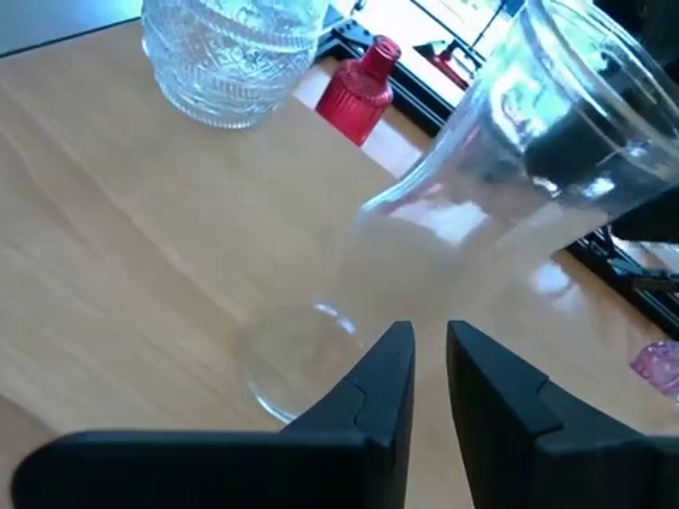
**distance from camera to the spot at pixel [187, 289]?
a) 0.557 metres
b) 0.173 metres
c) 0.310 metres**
b

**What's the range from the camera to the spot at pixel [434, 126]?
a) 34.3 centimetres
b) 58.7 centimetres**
b

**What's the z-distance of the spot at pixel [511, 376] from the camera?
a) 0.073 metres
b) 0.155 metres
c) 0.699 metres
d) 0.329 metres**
a

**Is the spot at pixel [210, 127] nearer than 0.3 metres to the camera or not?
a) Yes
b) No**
a

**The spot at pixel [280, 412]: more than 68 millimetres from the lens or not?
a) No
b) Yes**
b

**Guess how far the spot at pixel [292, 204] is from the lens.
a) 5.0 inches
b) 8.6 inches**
b

